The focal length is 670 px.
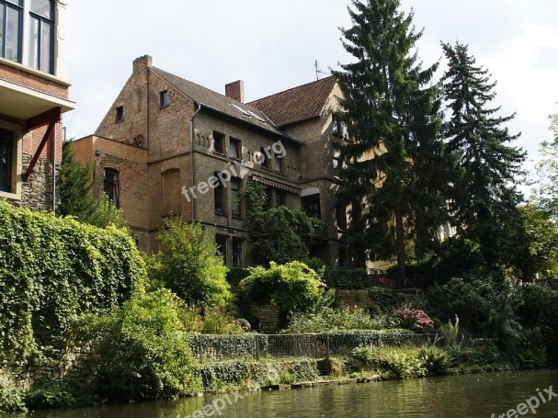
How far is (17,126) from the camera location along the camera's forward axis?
19.7 m

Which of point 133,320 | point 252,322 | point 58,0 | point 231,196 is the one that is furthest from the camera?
point 231,196

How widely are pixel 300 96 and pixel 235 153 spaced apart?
30.0ft

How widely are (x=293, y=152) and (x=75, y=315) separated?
28.4m

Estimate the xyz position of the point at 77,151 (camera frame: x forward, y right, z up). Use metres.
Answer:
(33.43, -10.09, 2.90)

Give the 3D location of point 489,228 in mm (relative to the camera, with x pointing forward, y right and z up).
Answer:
(38768, 11915, -1087)

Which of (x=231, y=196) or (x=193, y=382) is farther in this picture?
(x=231, y=196)

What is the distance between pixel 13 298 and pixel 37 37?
28.2 feet

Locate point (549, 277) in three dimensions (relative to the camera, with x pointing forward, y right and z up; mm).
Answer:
(42164, 16560, -4221)

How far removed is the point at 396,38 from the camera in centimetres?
4025

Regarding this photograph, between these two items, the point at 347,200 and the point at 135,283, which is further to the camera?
the point at 347,200

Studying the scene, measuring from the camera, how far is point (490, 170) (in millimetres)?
40357

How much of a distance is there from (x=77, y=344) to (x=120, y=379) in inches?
58.6

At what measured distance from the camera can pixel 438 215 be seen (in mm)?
37379

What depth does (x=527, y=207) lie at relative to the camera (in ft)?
136

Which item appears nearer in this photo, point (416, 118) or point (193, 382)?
point (193, 382)

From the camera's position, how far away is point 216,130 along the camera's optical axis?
37.3 metres

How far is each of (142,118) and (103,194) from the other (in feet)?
40.4

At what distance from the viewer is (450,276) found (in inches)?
1551

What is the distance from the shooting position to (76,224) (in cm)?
1667

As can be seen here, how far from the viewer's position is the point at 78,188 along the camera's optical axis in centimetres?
2265

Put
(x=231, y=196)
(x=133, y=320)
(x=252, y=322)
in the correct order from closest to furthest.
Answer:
1. (x=133, y=320)
2. (x=252, y=322)
3. (x=231, y=196)

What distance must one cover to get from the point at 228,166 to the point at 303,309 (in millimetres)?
11799
